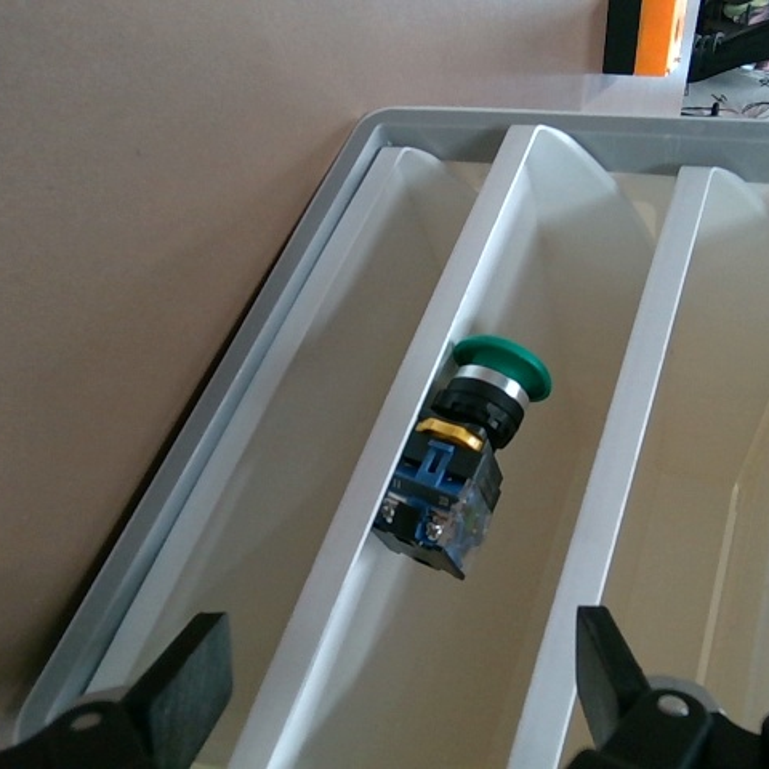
Fingertips: closer than 0.09 metres to the button seen at [463, 465]?
Answer: Yes
